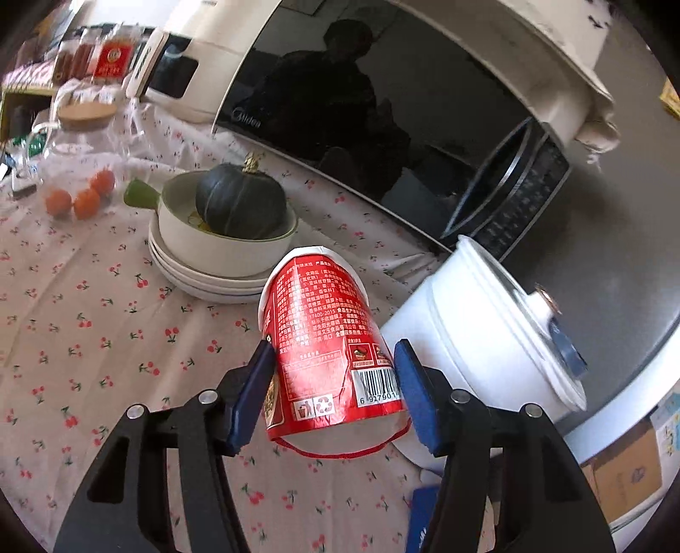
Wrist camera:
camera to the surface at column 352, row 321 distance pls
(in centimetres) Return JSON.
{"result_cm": 11.4}
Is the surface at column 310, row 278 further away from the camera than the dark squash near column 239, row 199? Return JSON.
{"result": false}
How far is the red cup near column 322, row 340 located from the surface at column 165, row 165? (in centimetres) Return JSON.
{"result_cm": 37.0}
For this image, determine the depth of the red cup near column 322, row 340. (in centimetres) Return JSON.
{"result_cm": 10.6}
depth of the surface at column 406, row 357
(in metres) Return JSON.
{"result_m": 0.099}
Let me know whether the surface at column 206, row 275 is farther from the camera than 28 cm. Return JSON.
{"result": false}
